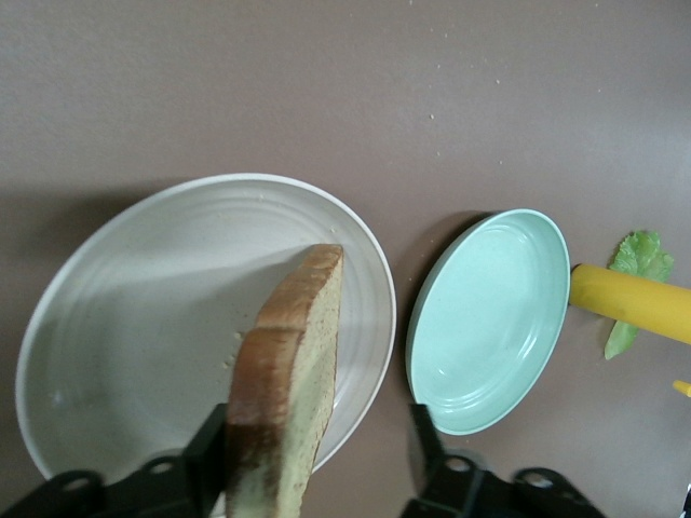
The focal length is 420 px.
the slice at (287,378) distance from lens = 0.123 m
estimated depth of point (85,352) = 0.197 m
lens-to-plate at (139,313) distance = 0.209 m
